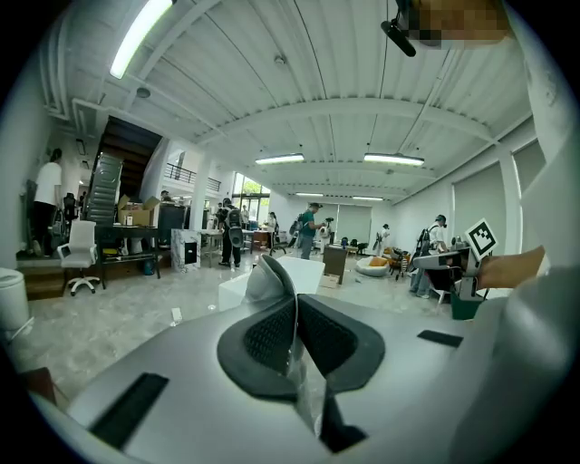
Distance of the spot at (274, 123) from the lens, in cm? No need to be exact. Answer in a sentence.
The spot at (274, 123) lies at roughly 214 cm from the camera.
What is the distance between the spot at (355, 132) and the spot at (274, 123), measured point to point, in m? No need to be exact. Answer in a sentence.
From the spot at (355, 132) to the spot at (274, 123) it is 1.52 m.
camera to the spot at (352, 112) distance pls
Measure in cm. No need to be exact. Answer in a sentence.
The spot at (352, 112) sits 147 cm from the camera.
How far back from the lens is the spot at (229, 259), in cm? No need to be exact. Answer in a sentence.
Measured from the camera, the spot at (229, 259) is 297 cm away.
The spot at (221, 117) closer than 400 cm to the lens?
yes
